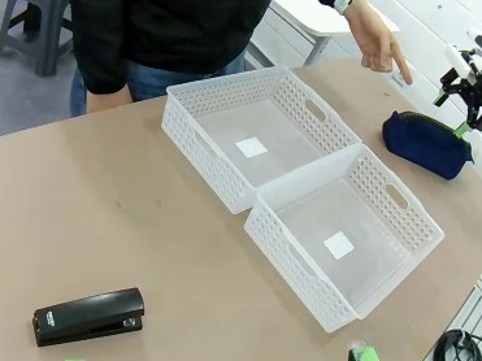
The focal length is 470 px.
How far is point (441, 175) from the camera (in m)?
0.96
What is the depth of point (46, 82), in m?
1.97
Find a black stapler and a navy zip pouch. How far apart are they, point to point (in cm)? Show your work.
Black stapler: at (88, 317), depth ≈ 46.4 cm
Navy zip pouch: at (426, 144), depth ≈ 88.8 cm
Offset in the image plane ≈ 64.5 cm
Depth offset = 88.8 − 46.4 = 42.4 cm
Distance = √(offset in the image plane² + depth offset²) = √(64.5² + 42.4²) = 77.2 cm
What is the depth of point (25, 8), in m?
2.18
